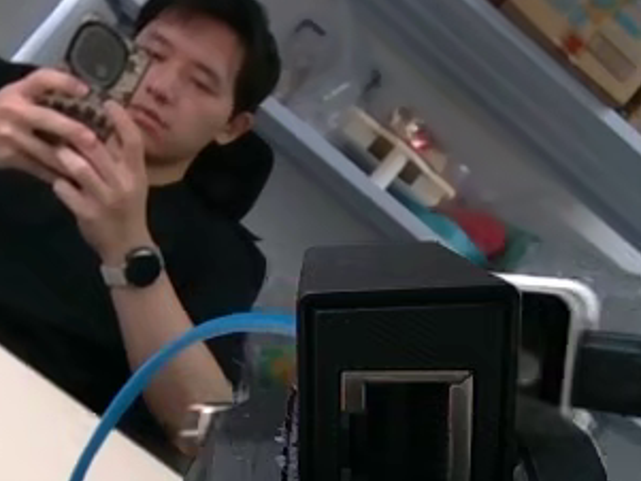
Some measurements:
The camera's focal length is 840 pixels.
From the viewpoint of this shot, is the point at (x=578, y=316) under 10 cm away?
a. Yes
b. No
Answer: b
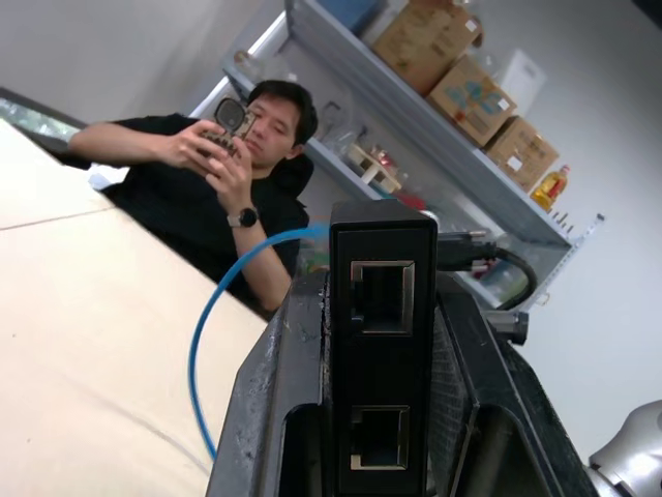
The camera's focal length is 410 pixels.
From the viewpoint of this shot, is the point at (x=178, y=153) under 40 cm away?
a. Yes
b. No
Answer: b
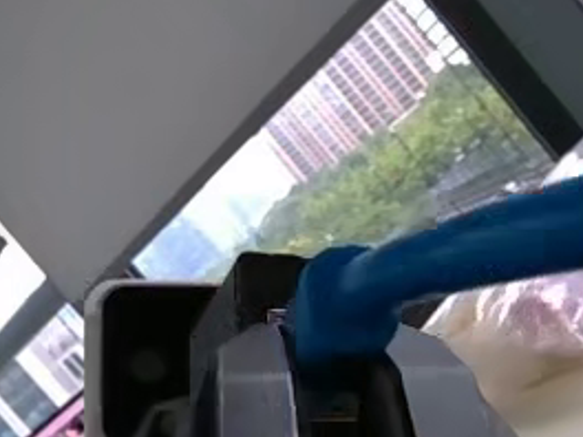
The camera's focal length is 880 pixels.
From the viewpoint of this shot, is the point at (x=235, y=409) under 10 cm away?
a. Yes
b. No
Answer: a
